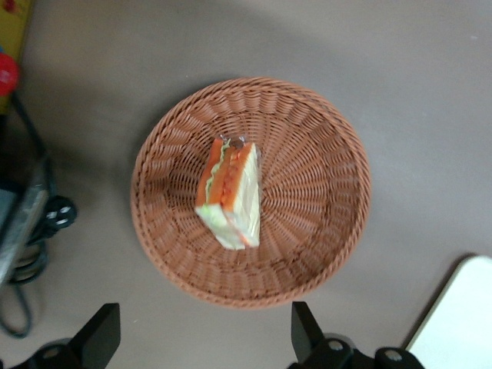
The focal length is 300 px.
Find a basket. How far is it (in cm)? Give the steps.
Pixel: (330, 154)
Edges: (164, 274), (336, 111)
Apparent span = sqrt((336 - 164)**2 + (274 - 111)**2) = 237 px
Real span ~ 28.8 cm
Distance from the camera = focal length * real span / apparent span = 300 * 28.8 / 237 = 36.5 cm
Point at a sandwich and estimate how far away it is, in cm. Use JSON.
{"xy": [229, 194], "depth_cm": 28.6}
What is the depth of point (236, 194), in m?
0.28
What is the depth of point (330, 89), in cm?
39.0
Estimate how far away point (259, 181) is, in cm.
37.0
